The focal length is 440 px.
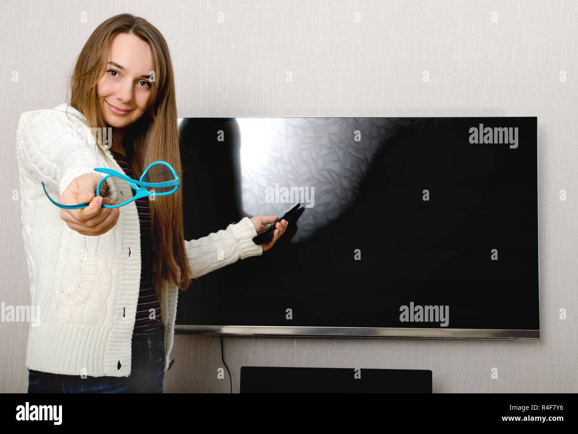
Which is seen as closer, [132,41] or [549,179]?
[132,41]

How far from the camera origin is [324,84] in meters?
1.72

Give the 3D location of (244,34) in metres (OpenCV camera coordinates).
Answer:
(-0.18, -0.73, 1.73)

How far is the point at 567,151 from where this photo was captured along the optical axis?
5.47ft

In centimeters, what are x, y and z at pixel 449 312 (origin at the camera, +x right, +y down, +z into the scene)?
(58, 34, 157)

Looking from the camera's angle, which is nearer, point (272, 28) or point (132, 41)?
point (132, 41)

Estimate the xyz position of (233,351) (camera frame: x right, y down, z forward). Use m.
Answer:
(-0.21, 0.52, 1.67)

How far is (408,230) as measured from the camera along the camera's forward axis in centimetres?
159

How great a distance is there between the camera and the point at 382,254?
1585 mm

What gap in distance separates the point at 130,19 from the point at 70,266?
1.91 feet

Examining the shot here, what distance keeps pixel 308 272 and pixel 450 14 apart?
1147 mm

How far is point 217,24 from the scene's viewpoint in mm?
1742

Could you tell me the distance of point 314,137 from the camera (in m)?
1.62

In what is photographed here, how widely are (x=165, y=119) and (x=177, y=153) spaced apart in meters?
0.09

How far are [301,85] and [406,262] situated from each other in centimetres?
79

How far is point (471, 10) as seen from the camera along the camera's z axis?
5.59 ft

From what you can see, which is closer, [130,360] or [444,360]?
[130,360]

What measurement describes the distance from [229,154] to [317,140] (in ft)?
1.08

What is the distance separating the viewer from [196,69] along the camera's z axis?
5.71 feet

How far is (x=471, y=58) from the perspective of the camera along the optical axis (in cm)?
170
